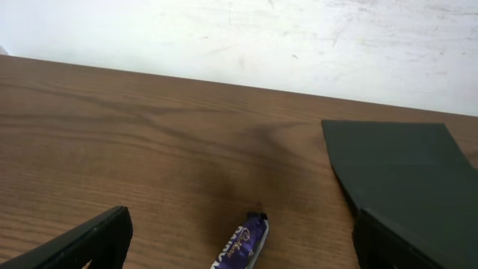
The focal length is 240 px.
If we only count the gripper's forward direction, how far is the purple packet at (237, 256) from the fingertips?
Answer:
9.2 centimetres
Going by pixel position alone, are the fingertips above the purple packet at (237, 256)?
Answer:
yes
